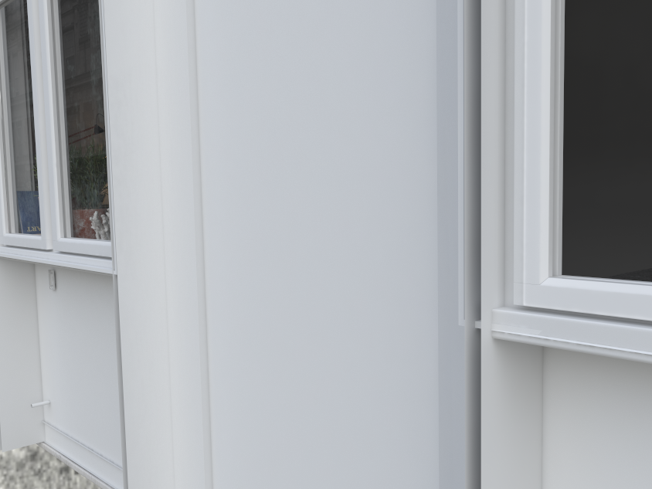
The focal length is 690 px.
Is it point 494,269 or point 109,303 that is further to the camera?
point 109,303

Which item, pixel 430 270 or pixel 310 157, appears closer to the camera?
pixel 430 270

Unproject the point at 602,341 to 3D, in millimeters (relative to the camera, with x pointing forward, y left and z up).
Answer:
(901, -360, -127)

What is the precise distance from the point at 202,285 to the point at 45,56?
96cm

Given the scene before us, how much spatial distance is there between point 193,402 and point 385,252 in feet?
2.69

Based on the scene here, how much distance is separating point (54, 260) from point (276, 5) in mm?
1156

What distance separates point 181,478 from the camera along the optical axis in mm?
1950

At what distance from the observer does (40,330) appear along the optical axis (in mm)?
2737

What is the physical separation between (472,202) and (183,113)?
1024 mm

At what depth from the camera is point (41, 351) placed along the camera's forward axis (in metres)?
2.75

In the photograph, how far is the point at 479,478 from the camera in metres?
1.07

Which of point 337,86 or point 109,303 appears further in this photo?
point 109,303

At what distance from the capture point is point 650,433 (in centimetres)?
101

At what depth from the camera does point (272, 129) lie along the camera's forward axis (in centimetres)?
159

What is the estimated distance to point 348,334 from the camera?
4.77ft

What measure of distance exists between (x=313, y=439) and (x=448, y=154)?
74 cm

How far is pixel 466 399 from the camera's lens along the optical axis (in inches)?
40.6

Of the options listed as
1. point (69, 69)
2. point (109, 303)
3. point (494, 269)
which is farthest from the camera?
point (109, 303)

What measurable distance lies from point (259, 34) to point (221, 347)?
2.61 feet

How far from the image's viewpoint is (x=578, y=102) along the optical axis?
598 cm

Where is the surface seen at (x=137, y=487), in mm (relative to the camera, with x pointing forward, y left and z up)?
(1896, 531, -682)

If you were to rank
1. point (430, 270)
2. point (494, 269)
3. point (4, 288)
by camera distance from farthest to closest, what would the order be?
point (4, 288)
point (430, 270)
point (494, 269)

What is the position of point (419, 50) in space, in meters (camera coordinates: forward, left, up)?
(1.27, -0.17, 0.36)
